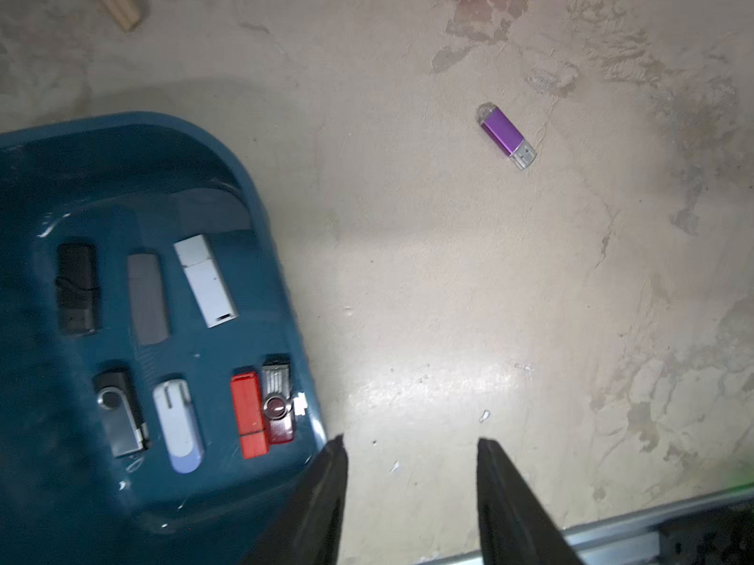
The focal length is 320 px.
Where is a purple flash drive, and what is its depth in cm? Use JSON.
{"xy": [493, 121], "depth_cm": 24.5}
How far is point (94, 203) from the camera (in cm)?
20.0
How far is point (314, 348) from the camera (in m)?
0.234
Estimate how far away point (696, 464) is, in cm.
30.9
